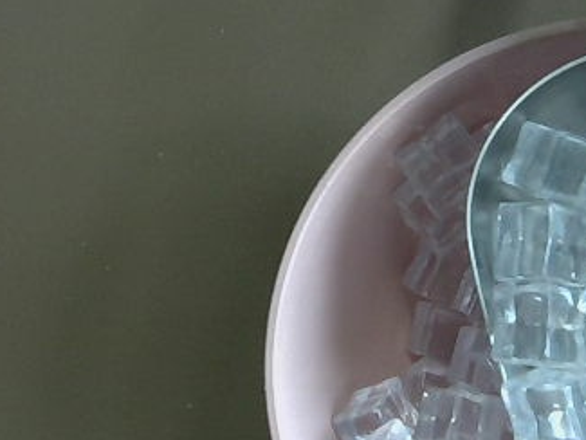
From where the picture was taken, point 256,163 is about 349 mm away.
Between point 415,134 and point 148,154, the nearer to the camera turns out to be point 415,134.
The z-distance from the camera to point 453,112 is 267 mm.
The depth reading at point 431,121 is 265 mm.
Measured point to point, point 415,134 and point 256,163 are 99 mm apart.
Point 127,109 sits 360 mm from the camera.
